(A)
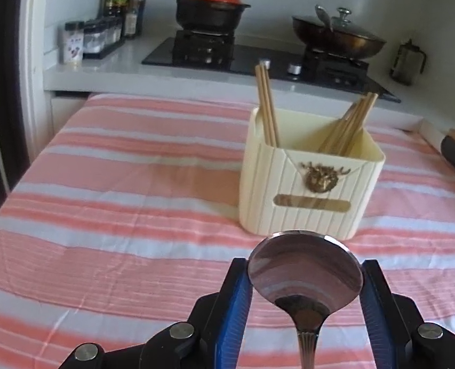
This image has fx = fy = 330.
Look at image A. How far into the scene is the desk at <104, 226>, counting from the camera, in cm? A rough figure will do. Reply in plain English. Estimated at 38 cm.
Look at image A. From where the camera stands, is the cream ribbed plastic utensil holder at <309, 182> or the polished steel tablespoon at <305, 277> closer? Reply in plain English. I'd say the polished steel tablespoon.
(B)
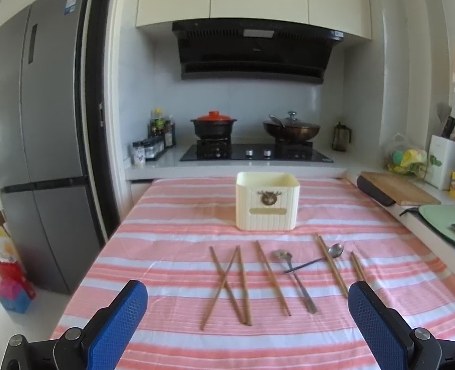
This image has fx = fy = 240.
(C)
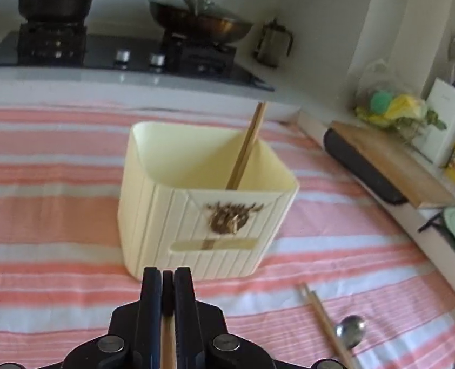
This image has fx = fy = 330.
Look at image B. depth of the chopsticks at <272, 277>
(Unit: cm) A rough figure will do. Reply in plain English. 43 cm from the camera.
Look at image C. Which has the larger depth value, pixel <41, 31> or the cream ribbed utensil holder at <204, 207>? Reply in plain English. I'd go with pixel <41, 31>.
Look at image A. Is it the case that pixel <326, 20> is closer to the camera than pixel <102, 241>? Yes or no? no
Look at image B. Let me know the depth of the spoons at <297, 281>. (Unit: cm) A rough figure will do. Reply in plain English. Roughly 41 cm.
